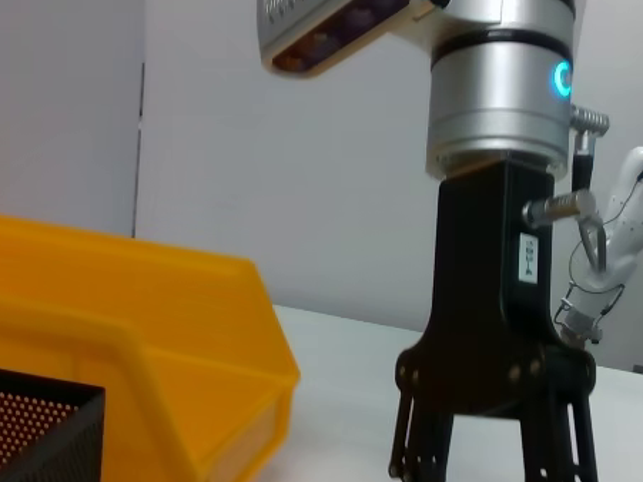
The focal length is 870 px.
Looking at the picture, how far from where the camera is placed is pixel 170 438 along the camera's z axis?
35.3 centimetres

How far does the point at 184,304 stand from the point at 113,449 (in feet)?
0.432

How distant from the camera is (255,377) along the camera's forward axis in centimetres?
47.7

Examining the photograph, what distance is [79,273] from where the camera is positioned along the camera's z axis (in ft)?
1.635

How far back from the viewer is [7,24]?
649 millimetres

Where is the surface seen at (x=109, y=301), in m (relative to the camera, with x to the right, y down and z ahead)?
(-0.121, 0.035, 0.496)

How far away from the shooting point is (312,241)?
0.849 metres

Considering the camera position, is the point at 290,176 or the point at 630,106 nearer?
the point at 290,176

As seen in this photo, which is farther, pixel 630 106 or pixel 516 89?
pixel 630 106

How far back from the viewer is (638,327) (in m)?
2.483

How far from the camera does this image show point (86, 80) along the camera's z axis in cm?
76.5

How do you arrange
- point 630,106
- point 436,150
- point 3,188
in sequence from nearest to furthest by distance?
point 436,150, point 3,188, point 630,106

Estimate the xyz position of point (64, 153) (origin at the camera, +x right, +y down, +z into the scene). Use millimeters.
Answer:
(-218, -74, 748)

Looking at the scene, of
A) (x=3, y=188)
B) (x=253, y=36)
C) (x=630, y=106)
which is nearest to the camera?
(x=3, y=188)

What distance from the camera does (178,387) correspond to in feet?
1.596

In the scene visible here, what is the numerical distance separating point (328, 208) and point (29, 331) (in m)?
0.499

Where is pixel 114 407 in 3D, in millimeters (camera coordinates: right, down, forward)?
(-85, 69, 360)

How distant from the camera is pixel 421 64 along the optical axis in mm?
800

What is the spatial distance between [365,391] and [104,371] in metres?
0.309

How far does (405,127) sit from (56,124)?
30.9 cm

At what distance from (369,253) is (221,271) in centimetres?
37.6

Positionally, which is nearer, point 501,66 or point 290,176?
point 501,66

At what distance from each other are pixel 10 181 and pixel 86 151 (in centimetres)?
11.2
